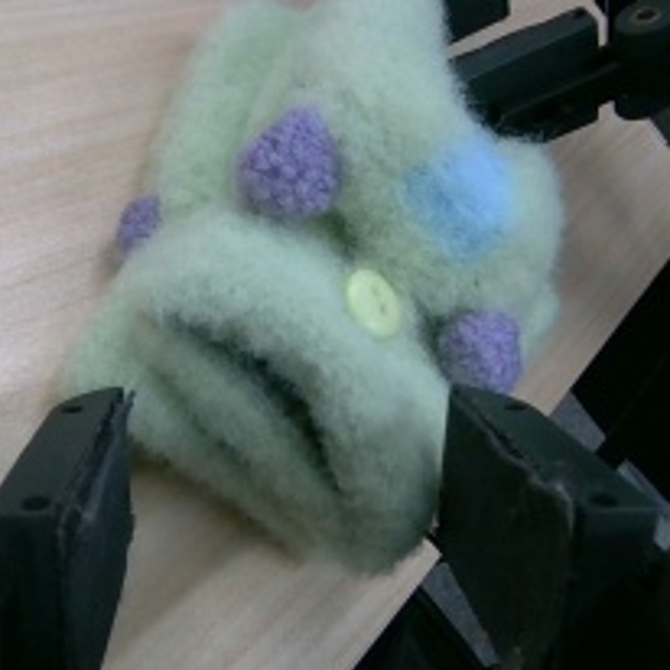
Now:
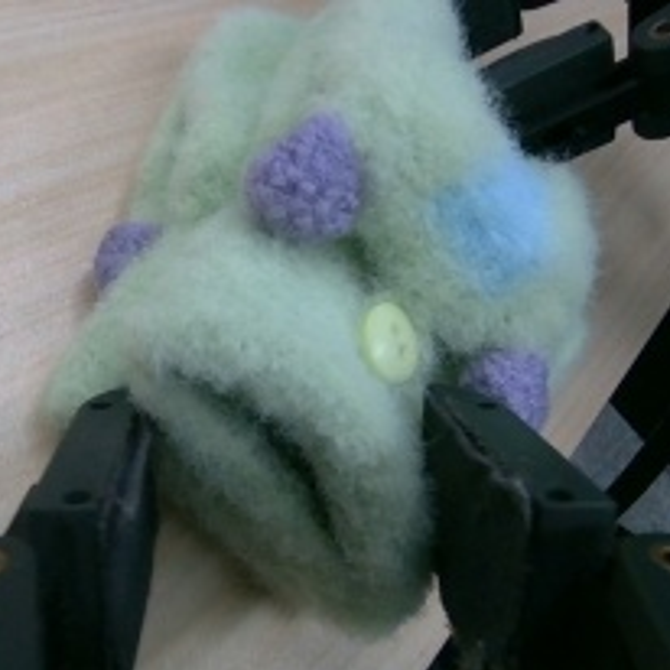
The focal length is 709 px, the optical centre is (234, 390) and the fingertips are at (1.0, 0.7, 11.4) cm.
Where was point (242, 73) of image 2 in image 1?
[242, 64]
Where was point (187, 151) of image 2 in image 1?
[190, 135]
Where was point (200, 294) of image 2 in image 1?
[194, 255]
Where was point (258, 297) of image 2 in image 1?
[245, 257]
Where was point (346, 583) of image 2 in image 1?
[341, 519]
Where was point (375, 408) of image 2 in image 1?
[364, 347]
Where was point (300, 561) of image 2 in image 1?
[296, 499]
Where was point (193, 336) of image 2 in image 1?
[188, 287]
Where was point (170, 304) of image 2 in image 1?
[170, 264]
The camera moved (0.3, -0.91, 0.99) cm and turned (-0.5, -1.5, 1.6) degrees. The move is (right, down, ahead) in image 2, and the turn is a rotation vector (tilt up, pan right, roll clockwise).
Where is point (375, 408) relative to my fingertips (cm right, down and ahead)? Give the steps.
In image 1: (364, 347)
Lens distortion: small
Without the rotation = (364, 347) rotated by (0.5, 1.5, -1.6) degrees = (382, 337)
Disparity in y = 337 - 408 = -71 px
Pixels from centre = 337 - 390 = -53 px
Depth = (focal length × move down - pixels from centre × move ahead) / disparity = (709 × (-0.91) - (-53) × 0.99) / (-71) = (-645.19 - (-52.47)) / (-71) = -592.72 / (-71) = 8.3 cm
Right of the camera = (x - centre x) × depth / focal length = (375 - 234) × 8.3 / 709 = 1.7 cm
Down from the camera = (y - centre y) × depth / focal length = (408 - 390) × 8.3 / 709 = 0.2 cm
From the fingertips = (right, down, depth) - fingertips = (1.7, 0.2, 8.3) - (1.0, 0.7, 11.4) = (0.7, -0.5, -3.1) cm
If I closed now, would that point be between the fingertips? maybe
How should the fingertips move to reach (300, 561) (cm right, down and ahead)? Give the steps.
In image 1: (296, 499)
Lens distortion: small
Without the rotation = (296, 499) rotated by (0.5, 1.5, -1.6) degrees = (318, 491)
Disparity in y = 491 - 561 = -70 px
Pixels from centre = 491 - 390 = 101 px
Depth = (focal length × move down - pixels from centre × move ahead) / disparity = (709 × (-0.91) - 101 × 0.99) / (-70) = (-645.19 - 99.99) / (-70) = -745.18 / (-70) = 10.6 cm
Right of the camera = (x - centre x) × depth / focal length = (300 - 234) × 10.6 / 709 = 1.0 cm
Down from the camera = (y - centre y) × depth / focal length = (561 - 390) × 10.6 / 709 = 2.6 cm
From the fingertips = (right, down, depth) - fingertips = (1.0, 2.6, 10.6) - (1.0, 0.7, 11.4) = (0.0, 1.9, -0.8) cm
If I closed now, would that point be between the fingertips? maybe
